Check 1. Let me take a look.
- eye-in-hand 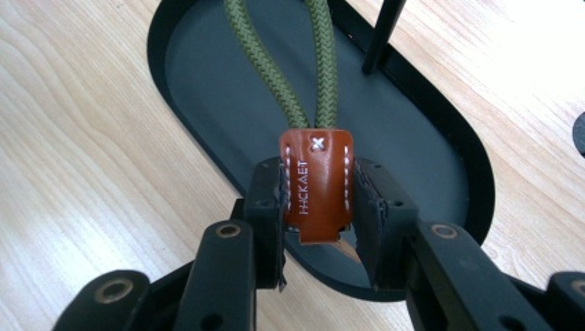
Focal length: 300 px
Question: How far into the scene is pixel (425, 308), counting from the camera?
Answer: 6.3cm

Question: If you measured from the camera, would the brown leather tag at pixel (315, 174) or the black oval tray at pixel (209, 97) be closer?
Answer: The brown leather tag

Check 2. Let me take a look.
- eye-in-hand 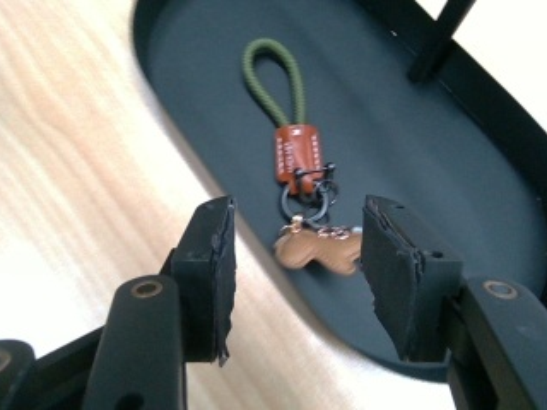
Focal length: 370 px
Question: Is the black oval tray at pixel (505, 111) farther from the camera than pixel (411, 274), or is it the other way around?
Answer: The black oval tray at pixel (505, 111)

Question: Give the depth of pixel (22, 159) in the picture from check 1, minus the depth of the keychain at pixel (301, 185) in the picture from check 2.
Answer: 3.5cm

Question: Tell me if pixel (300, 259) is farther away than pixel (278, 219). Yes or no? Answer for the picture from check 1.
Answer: Yes

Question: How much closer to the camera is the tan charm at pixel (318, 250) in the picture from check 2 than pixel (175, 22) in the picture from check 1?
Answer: 6.7cm

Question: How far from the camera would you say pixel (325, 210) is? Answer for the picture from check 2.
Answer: 21.1cm

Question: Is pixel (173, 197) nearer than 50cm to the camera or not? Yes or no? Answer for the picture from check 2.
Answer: Yes

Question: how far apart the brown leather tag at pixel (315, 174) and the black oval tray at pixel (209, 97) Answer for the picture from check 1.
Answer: 19.1cm

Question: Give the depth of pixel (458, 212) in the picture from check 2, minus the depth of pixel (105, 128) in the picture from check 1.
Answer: -3.7cm

